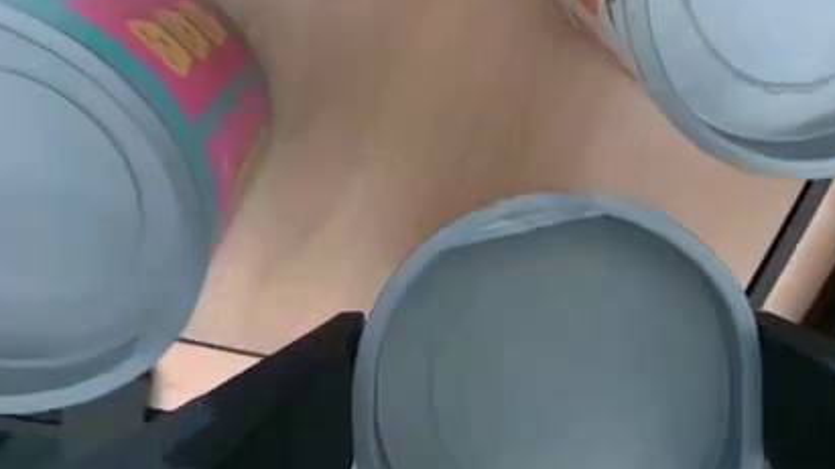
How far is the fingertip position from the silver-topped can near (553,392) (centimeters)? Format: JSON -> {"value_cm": 1.0}
